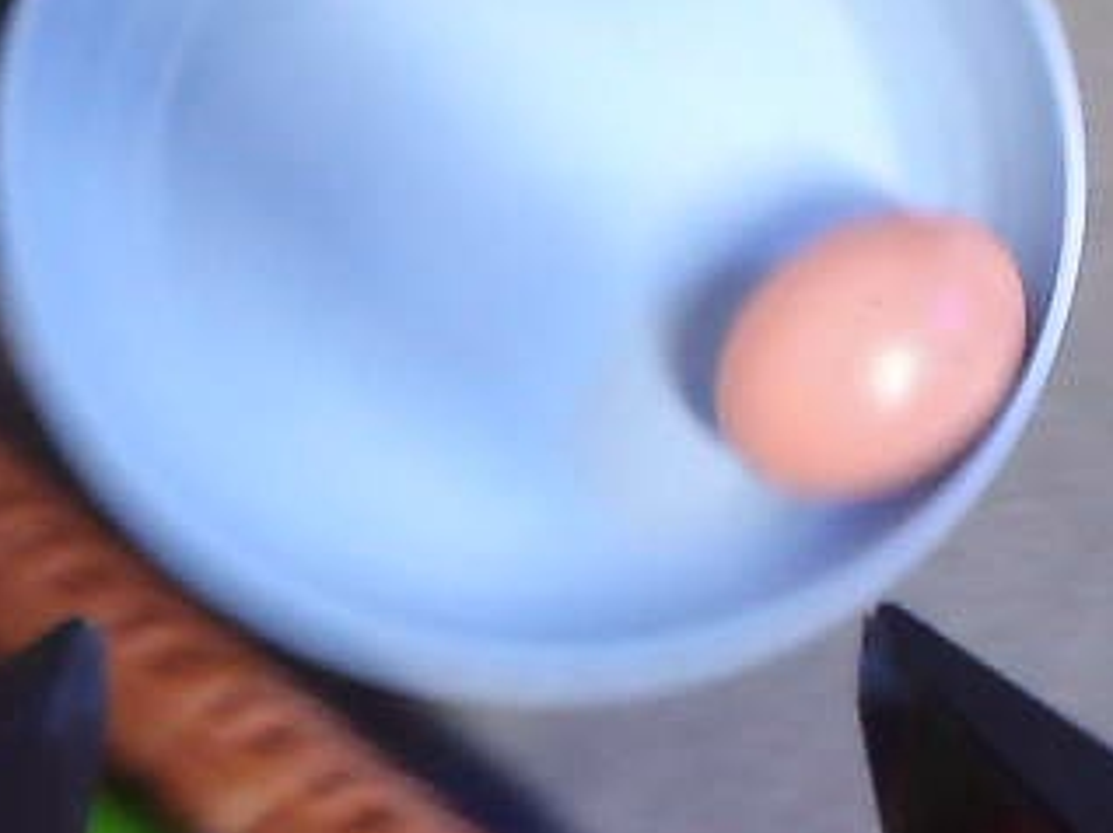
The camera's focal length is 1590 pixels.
Prompt: How wide is the egg at pixel (869, 358), for grasping purposes (cm)? Leave out the unit.
Response: 6

